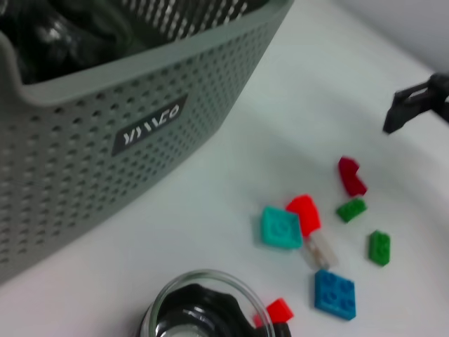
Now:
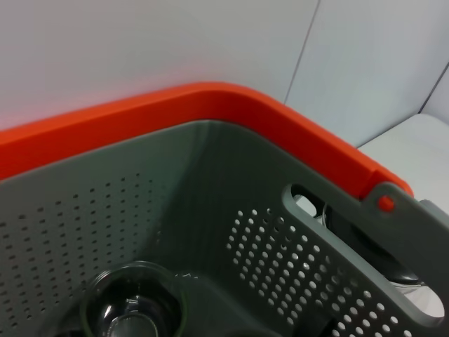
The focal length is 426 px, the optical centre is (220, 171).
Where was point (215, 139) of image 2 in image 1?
out of view
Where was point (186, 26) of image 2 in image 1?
out of view
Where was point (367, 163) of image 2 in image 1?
out of view
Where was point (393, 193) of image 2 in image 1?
out of view
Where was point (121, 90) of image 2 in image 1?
out of view
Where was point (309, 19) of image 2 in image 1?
out of view
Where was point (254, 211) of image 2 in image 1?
out of view
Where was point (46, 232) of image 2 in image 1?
out of view
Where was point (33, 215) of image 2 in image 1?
out of view
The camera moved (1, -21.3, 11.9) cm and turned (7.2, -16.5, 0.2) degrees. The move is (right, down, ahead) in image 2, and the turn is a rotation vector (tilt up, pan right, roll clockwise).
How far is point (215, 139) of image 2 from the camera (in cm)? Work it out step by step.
Match in image 1: out of view, so can't triangulate
Depth ≈ 28.9 cm
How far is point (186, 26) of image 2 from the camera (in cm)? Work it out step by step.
Match in image 1: out of view, so can't triangulate
Depth ≈ 24.3 cm
